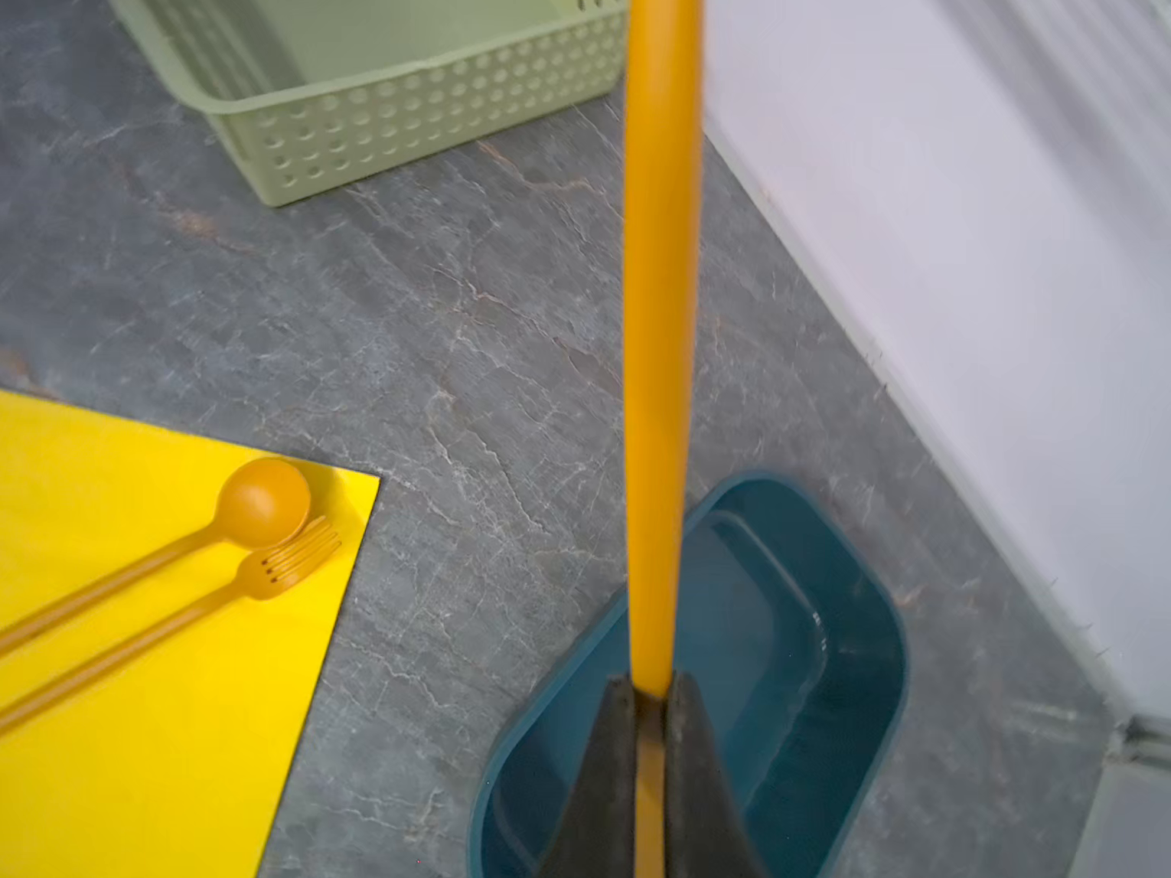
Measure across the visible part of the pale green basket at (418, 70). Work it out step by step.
Actual size ≈ 27.7 cm
Edge pixels: (167, 88), (611, 88)
Size in pixels = 611 − 167 = 444 px
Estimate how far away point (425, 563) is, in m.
0.285
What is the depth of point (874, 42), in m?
0.363
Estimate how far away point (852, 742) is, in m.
0.299
